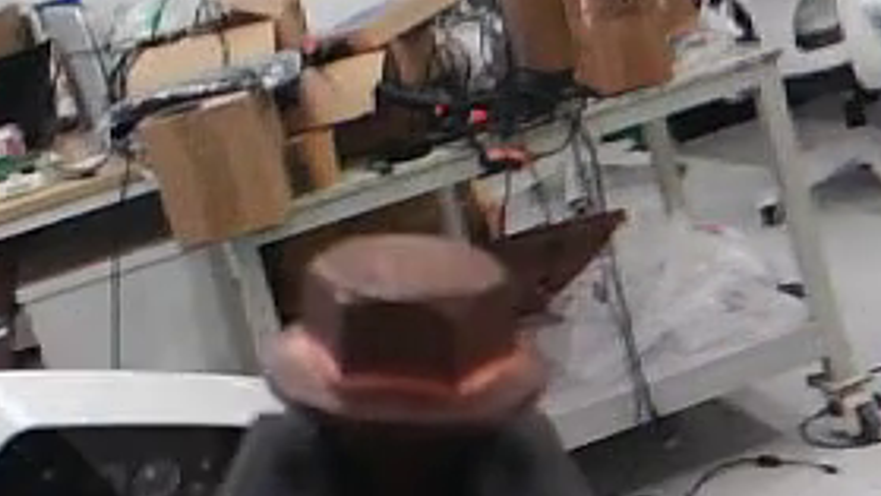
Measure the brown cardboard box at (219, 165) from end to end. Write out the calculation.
Actual span ≈ 19.2 cm
Edges: (203, 106), (239, 234)
Span in the image = √((239 - 203)² + (234 - 106)²) = 133 px
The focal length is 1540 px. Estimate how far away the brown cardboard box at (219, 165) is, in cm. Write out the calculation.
Depth = focal length · actual span / span in the image = 1540 · 19.2 / 133 = 222.3 cm
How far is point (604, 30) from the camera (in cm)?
236.7
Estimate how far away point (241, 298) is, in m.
2.325
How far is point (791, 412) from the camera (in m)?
2.570
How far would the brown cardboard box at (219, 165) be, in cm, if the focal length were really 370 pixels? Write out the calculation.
Depth = focal length · actual span / span in the image = 370 · 19.2 / 133 = 53.4 cm
